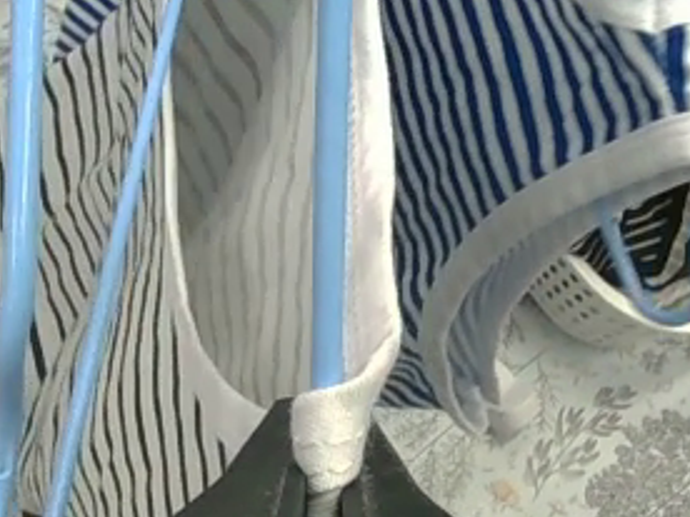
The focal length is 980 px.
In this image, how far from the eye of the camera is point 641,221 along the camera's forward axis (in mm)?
595

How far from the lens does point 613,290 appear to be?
555 millimetres

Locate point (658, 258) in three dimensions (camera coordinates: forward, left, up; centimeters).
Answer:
(58.1, -18.5, -0.1)

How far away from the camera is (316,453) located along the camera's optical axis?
0.122 m

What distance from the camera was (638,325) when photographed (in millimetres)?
560

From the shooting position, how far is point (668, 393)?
0.640 metres

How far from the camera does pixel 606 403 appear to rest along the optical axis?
623mm

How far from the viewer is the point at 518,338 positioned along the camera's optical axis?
62.7cm

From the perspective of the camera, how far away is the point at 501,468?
58.1 cm

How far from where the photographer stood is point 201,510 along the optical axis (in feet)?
0.322
